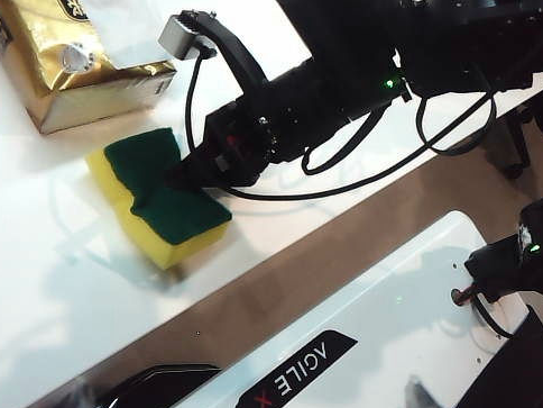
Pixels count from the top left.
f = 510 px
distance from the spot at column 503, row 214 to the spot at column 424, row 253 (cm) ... 149.0
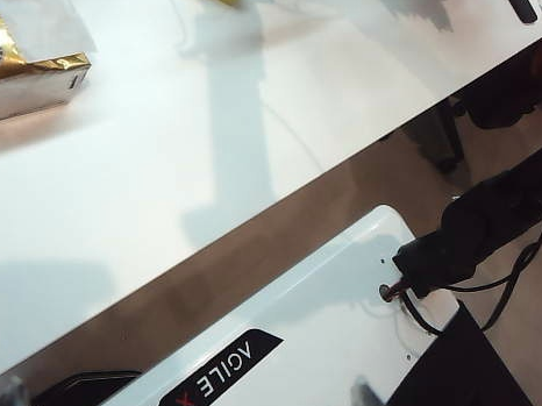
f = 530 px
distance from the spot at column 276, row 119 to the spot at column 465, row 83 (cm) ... 46.4
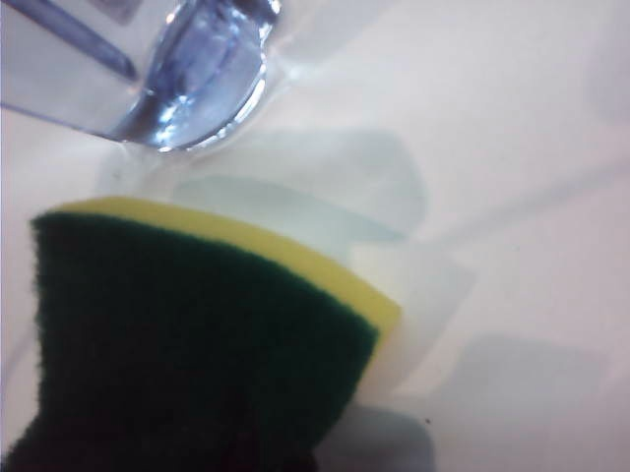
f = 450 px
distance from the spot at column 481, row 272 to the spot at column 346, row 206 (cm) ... 3.2
